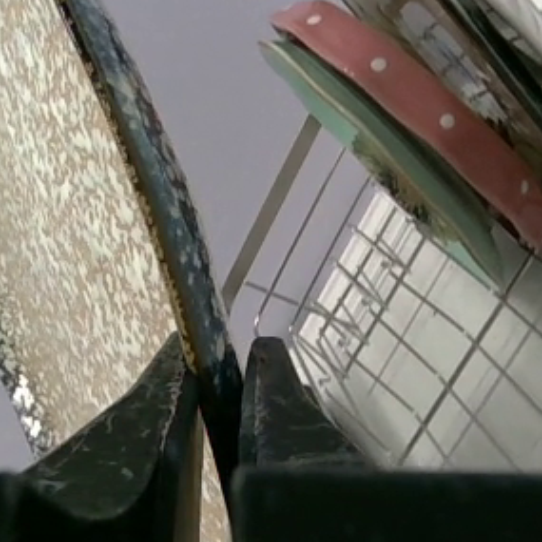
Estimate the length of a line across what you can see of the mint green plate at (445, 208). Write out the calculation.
Real span ~ 16.4 cm
Edges: (279, 43), (503, 266)
Span in the image = sqrt((503 - 279)**2 + (266 - 43)**2) = 316 px
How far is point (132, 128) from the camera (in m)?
0.12
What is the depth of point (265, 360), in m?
0.12
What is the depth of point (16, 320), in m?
0.28
